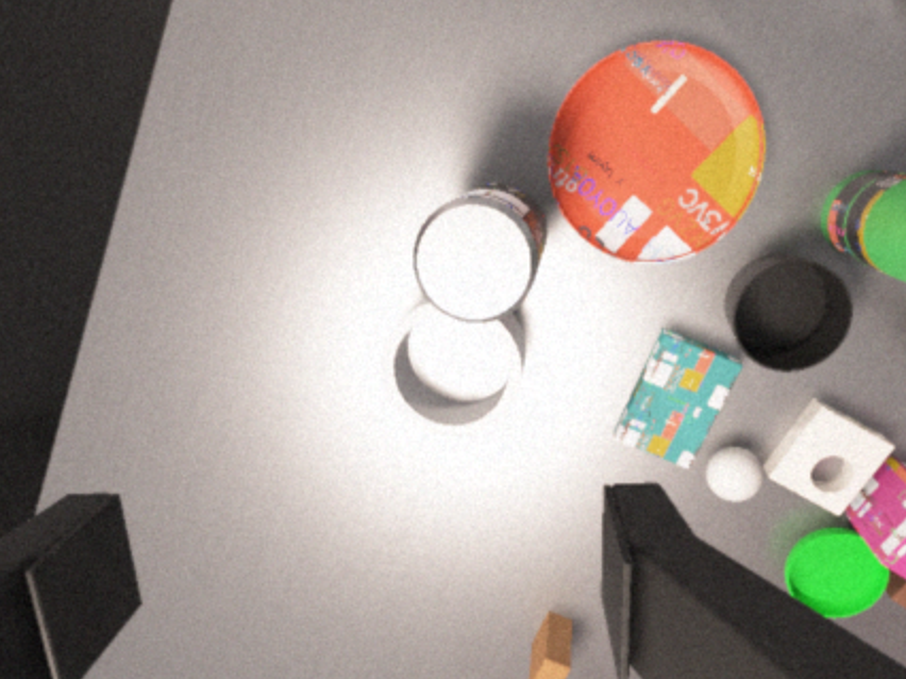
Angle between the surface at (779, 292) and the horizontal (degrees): 0
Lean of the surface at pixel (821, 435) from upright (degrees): 90
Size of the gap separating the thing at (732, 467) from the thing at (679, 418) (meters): 0.011
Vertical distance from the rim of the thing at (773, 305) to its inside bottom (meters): 0.039
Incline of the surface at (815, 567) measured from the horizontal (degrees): 0
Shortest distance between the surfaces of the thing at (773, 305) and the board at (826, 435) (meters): 0.041
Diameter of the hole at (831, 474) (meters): 0.028
